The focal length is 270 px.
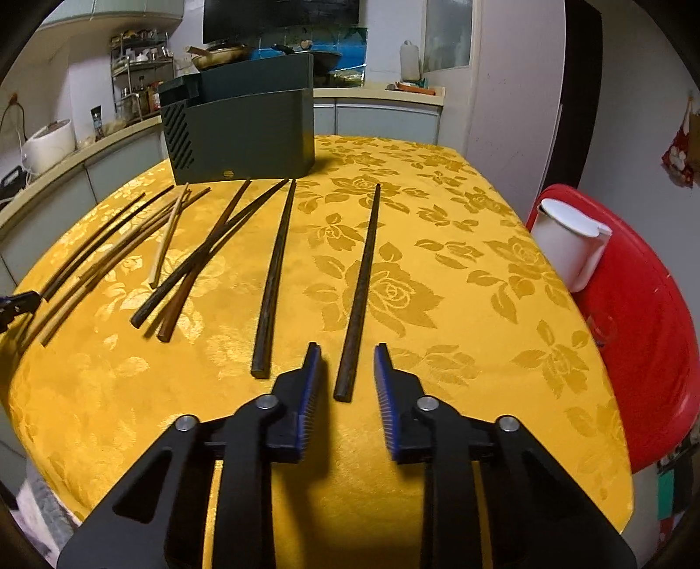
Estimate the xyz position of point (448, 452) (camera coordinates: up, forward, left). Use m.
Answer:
(-0.043, 0.057, -0.026)

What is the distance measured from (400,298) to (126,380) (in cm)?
17.3

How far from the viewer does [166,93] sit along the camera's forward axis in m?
0.23

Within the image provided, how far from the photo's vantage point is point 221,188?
295 mm

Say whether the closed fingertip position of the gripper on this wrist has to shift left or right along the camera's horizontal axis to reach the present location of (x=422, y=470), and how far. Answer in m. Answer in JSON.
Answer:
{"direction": "right", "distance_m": 0.030}

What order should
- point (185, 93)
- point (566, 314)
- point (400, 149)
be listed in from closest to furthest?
1. point (566, 314)
2. point (185, 93)
3. point (400, 149)

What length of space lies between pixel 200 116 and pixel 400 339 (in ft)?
1.12

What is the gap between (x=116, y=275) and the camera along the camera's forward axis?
0.566 ft

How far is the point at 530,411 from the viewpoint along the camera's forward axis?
10.3 cm

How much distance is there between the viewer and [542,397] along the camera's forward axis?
0.11 m

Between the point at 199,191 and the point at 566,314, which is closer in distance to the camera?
the point at 566,314

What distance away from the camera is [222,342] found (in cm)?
13.3

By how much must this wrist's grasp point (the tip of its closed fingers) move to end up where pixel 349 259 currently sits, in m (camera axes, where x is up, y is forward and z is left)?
(0.055, 0.059, 0.000)

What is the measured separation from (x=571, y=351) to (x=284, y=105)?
1.142ft

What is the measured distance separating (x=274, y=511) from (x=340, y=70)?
1.61m

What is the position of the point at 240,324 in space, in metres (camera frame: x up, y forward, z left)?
(-0.021, 0.144, 0.060)

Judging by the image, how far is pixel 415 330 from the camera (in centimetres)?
14.4

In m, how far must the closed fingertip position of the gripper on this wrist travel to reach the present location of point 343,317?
0.03

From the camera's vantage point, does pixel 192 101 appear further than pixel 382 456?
Yes

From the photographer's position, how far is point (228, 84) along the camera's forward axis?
0.26 m

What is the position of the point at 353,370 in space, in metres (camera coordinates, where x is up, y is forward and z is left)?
(-0.040, 0.123, -0.003)

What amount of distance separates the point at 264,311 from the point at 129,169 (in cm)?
111.6

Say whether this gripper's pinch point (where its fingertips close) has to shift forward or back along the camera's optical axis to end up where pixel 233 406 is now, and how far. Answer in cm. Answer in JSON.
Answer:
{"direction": "back", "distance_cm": 2.2}

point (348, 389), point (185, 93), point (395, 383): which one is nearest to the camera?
point (395, 383)

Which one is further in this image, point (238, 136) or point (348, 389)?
point (238, 136)

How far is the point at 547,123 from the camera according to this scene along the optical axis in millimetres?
533

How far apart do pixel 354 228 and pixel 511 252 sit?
5.57 inches
